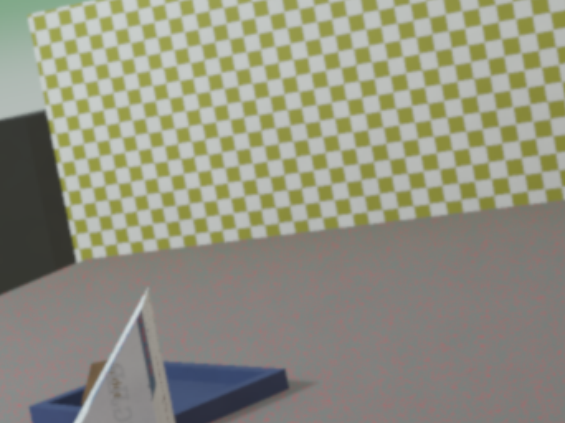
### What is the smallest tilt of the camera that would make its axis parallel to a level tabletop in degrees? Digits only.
7

